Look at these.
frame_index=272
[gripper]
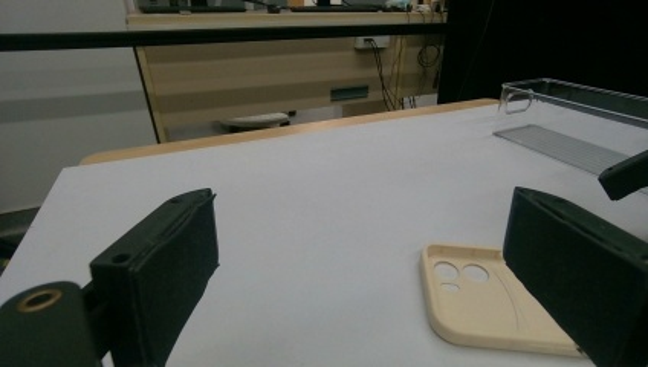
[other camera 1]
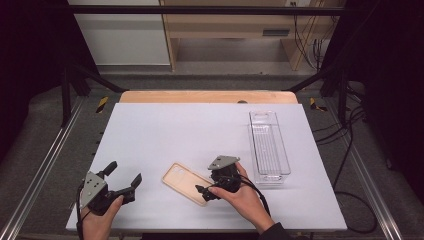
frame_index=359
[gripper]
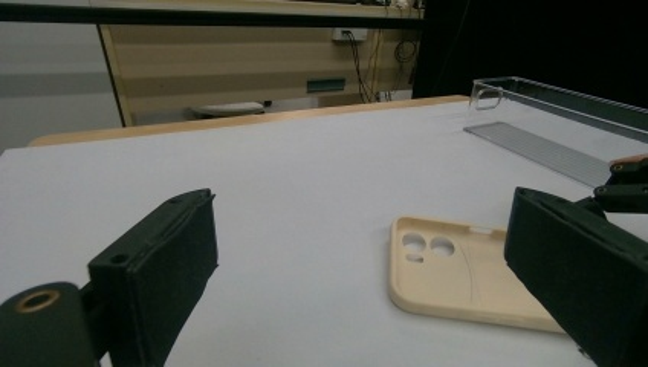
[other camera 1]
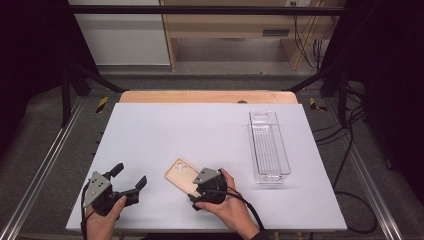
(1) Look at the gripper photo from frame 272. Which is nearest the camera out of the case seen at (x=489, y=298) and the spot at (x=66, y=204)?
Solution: The case seen at (x=489, y=298).
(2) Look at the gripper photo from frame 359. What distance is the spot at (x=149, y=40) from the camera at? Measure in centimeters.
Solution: About 123.5 centimeters.
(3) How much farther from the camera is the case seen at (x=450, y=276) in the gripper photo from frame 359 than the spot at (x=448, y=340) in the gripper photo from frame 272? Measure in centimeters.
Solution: 4.0 centimeters.
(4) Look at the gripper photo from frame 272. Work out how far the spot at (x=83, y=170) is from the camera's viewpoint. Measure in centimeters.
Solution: About 38.8 centimeters.
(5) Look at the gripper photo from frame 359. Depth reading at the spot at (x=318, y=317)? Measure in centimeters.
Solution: About 19.7 centimeters.
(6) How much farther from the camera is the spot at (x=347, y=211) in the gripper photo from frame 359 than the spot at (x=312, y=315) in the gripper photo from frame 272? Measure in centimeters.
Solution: 8.5 centimeters.
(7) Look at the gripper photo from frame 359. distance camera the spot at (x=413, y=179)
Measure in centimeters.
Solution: About 35.4 centimeters.
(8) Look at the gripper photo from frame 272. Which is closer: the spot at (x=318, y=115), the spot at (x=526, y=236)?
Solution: The spot at (x=526, y=236).
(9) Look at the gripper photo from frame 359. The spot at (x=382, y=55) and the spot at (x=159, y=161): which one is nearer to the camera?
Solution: The spot at (x=159, y=161).
